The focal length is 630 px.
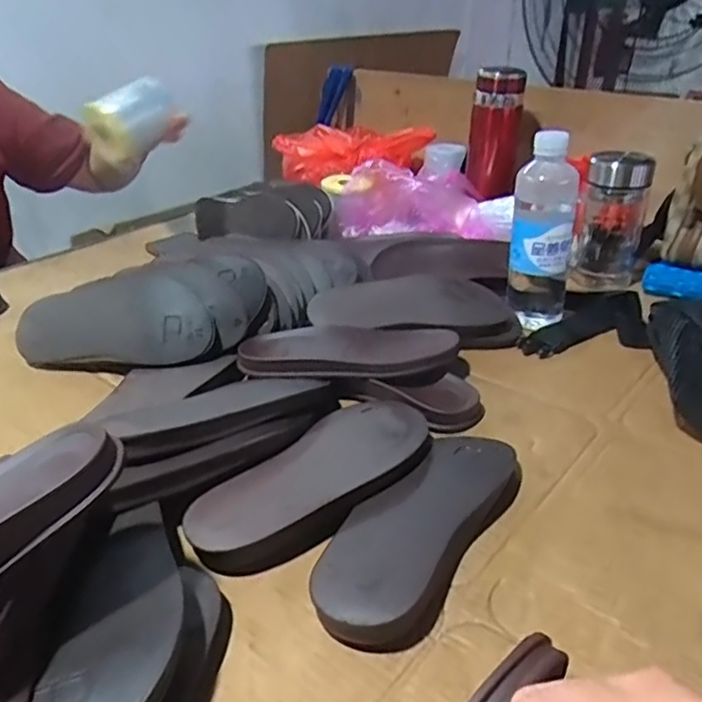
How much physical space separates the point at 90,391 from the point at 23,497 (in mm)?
295

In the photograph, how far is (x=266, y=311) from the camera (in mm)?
631

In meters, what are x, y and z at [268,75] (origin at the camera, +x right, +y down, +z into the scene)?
(-0.288, -0.957, 2.176)

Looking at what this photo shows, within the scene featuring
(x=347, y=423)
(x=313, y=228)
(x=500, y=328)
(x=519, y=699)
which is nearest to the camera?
(x=519, y=699)

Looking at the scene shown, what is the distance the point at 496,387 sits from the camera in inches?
23.47

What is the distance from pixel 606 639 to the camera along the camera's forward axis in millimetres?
360

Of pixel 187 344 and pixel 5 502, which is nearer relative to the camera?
pixel 5 502

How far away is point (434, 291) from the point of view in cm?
66.8

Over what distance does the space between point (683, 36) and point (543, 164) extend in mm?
1542

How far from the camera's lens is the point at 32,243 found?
1760 mm

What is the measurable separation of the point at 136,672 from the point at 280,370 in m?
0.302

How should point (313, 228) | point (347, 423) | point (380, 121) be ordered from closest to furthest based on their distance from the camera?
point (347, 423) < point (313, 228) < point (380, 121)

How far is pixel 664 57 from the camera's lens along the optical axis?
176.2 centimetres

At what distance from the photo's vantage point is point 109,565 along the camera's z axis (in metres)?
0.367

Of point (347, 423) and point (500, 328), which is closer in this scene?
point (347, 423)

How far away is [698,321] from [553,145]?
0.215m

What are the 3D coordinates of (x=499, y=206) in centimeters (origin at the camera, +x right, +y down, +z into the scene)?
(19.6, -19.1, 82.9)

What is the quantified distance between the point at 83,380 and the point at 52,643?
0.340 m

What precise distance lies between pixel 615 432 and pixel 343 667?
31.1cm

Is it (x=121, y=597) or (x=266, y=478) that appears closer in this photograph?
(x=121, y=597)

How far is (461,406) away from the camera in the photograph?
0.545m

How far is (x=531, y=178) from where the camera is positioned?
2.063ft

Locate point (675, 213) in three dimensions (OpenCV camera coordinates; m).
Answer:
(0.397, -0.168, 0.767)
